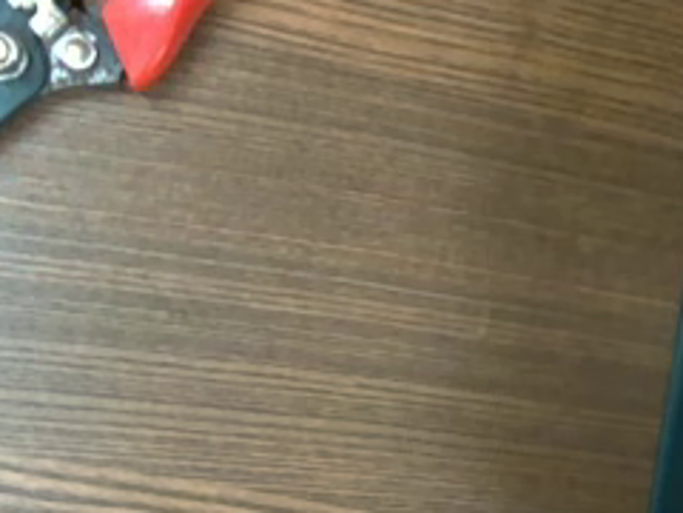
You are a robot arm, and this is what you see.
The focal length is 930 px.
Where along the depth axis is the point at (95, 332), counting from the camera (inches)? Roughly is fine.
10 inches

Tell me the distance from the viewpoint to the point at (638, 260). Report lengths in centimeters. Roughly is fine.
27 centimeters

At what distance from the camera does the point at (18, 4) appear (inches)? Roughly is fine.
9 inches

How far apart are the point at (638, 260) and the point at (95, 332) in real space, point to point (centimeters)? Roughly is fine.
15 centimeters

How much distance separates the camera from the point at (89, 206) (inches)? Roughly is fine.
10 inches

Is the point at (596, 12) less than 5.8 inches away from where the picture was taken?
no

